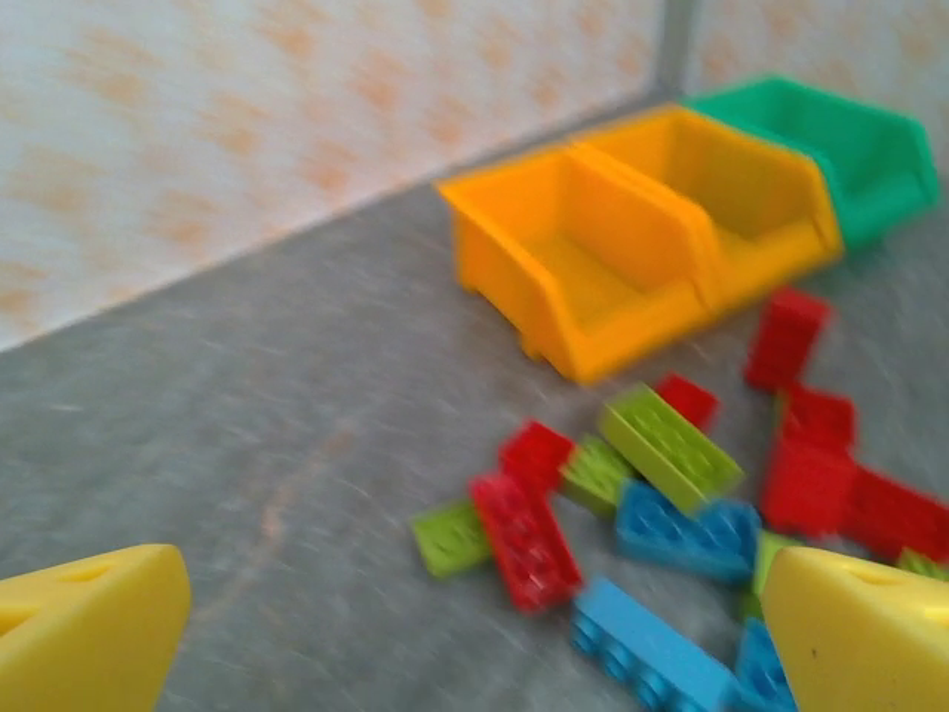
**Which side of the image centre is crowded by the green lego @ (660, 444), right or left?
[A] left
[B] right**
[B] right

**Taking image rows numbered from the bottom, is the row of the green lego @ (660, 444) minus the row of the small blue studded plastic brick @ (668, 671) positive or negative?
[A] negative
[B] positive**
[B] positive

